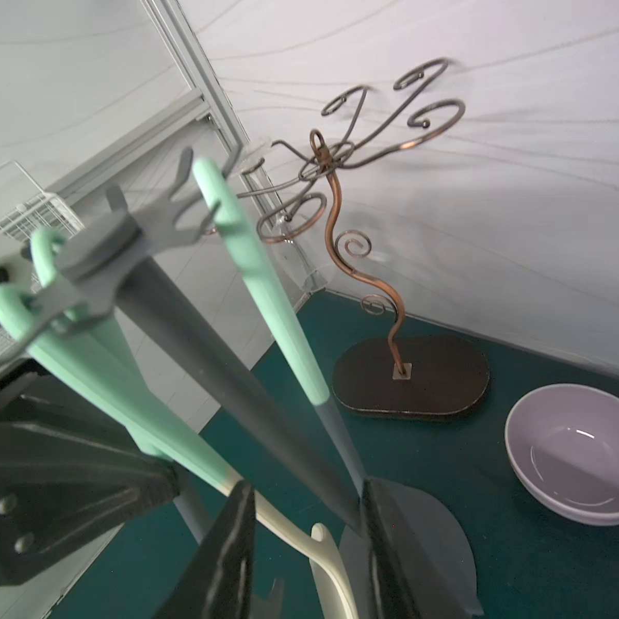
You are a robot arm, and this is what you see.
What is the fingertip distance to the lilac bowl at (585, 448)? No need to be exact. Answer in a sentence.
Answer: Distance from the claw tips to the lilac bowl is estimated at 0.39 meters.
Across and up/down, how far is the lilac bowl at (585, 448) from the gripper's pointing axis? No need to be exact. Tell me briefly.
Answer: It's 0.28 meters right and 0.19 meters down.
